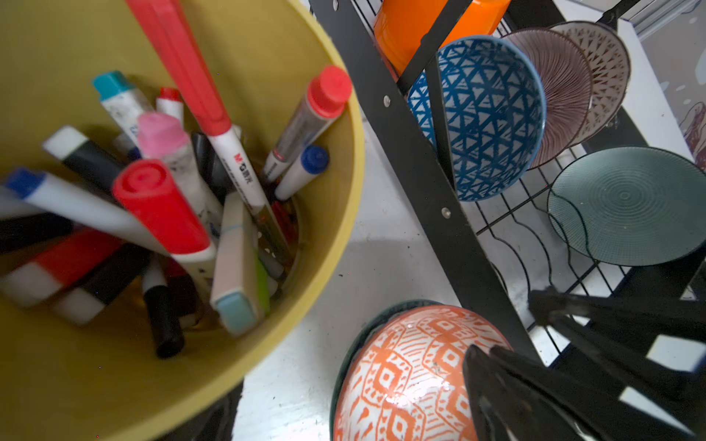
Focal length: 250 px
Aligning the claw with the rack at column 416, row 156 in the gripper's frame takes 5.3 cm to the right and 4.0 cm up.
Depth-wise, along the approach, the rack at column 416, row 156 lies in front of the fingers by 12.8 cm.
